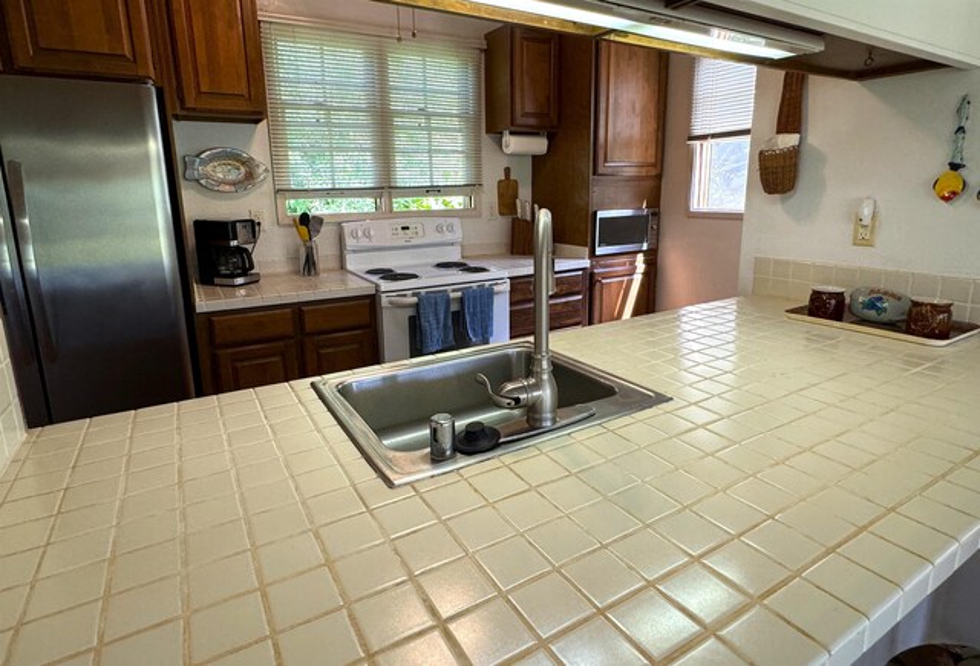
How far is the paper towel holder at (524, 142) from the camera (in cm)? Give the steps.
Opposite edges: (500, 142), (548, 146)
Physical size ≈ 31.8 cm
Size in the image = √((548 - 500)² + (146 - 142)²) = 48 px
Focal length ≈ 560 px
Distance from the camera = focal length · physical size / size in the image = 560 · 31.8 / 48 = 371.0 cm
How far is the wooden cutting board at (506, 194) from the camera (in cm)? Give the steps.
Opposite edges: (507, 166), (507, 217)
Physical size ≈ 35.8 cm
Size in the image = 217 - 166 = 51 px
Distance from the camera = focal length · physical size / size in the image = 560 · 35.8 / 51 = 393.1 cm
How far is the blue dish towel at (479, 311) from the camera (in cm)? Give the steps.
Opposite edges: (476, 286), (478, 344)
Physical size ≈ 31.8 cm
Size in the image = √((478 - 476)² + (344 - 286)²) = 58 px
Distance from the camera = focal length · physical size / size in the image = 560 · 31.8 / 58 = 307.0 cm
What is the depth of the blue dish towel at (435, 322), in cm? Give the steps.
Opposite edges: (432, 291), (438, 352)
Physical size ≈ 31.4 cm
Size in the image = √((438 - 432)² + (352 - 291)²) = 61 px
Distance from the camera = focal length · physical size / size in the image = 560 · 31.4 / 61 = 288.3 cm
